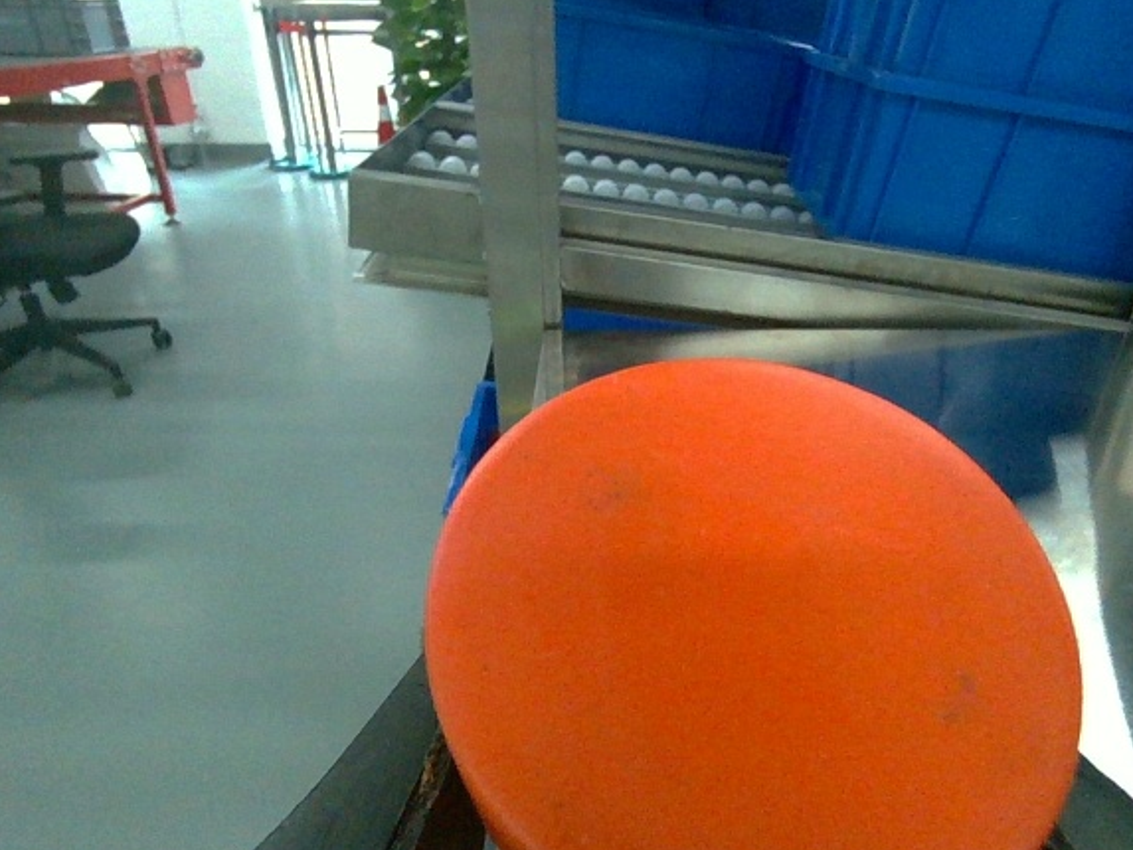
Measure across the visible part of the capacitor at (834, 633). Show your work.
Physical span: about 5.3 cm
Edges: (426, 633), (1074, 633)
Apparent span = 1074 - 426 = 648 px
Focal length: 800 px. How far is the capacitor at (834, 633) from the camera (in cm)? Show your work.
Distance from the camera = focal length * physical span / apparent span = 800 * 5.3 / 648 = 6.5 cm
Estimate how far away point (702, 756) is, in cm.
6.0
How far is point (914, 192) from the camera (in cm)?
78.4
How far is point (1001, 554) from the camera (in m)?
0.065
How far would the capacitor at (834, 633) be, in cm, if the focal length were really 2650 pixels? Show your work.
Distance from the camera = focal length * physical span / apparent span = 2650 * 5.3 / 648 = 21.7 cm
